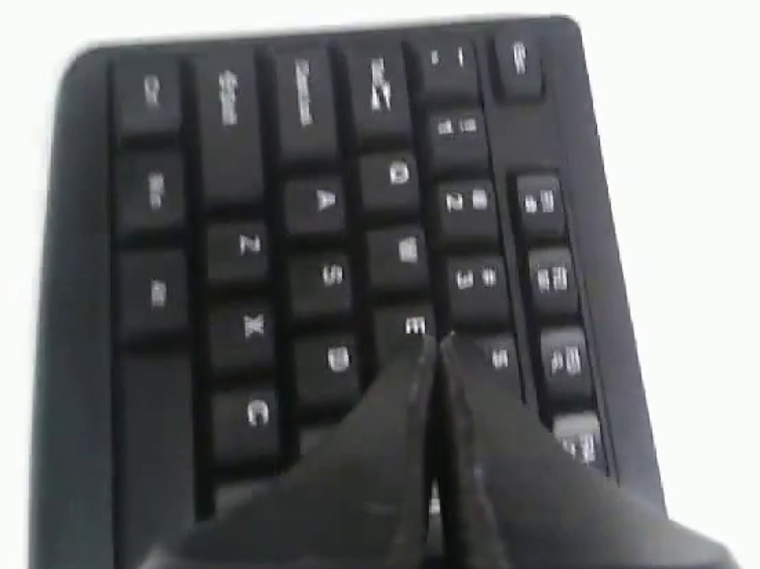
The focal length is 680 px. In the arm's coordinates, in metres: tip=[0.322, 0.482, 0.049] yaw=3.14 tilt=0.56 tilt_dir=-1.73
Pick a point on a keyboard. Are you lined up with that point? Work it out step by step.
Keyboard: pixel (280, 207)
Where the gripper would land: (407, 400)
Offset right in the picture ~ -0.034 m
Offset up in the picture ~ 0.046 m
Picture right, in the arm's axes = (cos(yaw), sin(yaw)) = (cos(3.14), sin(3.14)) = (-1.000, 0.002)
Picture up, in the arm's axes = (-sin(yaw), cos(yaw)) = (-0.002, -1.000)
Move = offset right * picture right + offset up * picture up = -0.034 * (-1.000, 0.002) + 0.046 * (-0.002, -1.000) = (0.034, -0.046) m
Target = tip + move = (0.322, 0.482) + (0.034, -0.046) = (0.356, 0.436) m
Length of the move = sqrt(0.034**2 + (-0.046)**2) = 0.057 m
Lined up (within 0.02 m)? 0.057 >= 0.02, so no
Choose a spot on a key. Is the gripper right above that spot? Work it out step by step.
Key: pixel (228, 128)
Where the gripper would land: (407, 400)
Offset right in the picture ~ -0.048 m
Offset up in the picture ~ 0.066 m
Picture right, in the arm's axes = (cos(yaw), sin(yaw)) = (cos(3.14), sin(3.14)) = (-1.000, 0.002)
Picture up, in the arm's axes = (-sin(yaw), cos(yaw)) = (-0.002, -1.000)
Move = offset right * picture right + offset up * picture up = -0.048 * (-1.000, 0.002) + 0.066 * (-0.002, -1.000) = (0.048, -0.066) m
Target = tip + move = (0.322, 0.482) + (0.048, -0.066) = (0.370, 0.416) m
Length of the move = sqrt(0.048**2 + (-0.066)**2) = 0.082 m
Lined up (within 0.02 m)? 0.082 >= 0.02, so no
